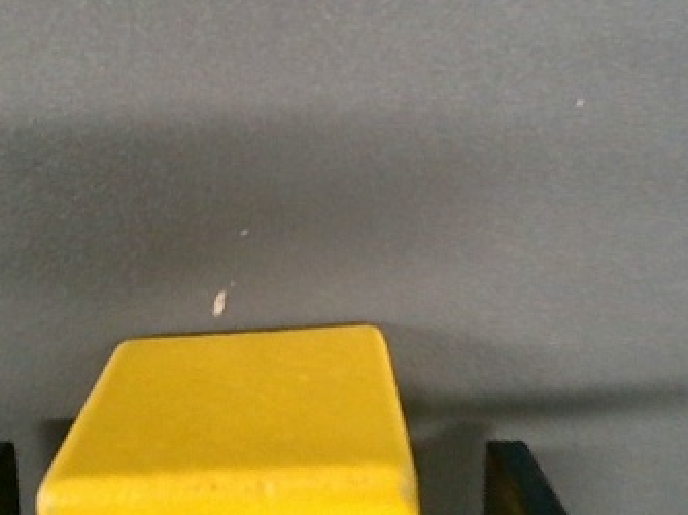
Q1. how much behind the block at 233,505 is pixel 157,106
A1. 3.5 cm more distance.

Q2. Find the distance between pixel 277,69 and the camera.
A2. That's 13.6 cm.

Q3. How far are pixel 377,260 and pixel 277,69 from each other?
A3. About 3.9 cm.

